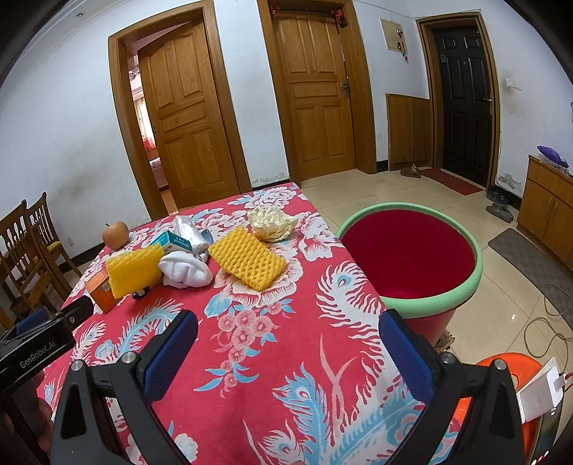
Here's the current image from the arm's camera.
Measured from the camera, the spot at (443, 195) is 154 cm away.
The camera's distance to the spot at (456, 232) comes out to 29 cm.
Between the spot at (456, 232) and the spot at (173, 248), the distance is 43 cm.
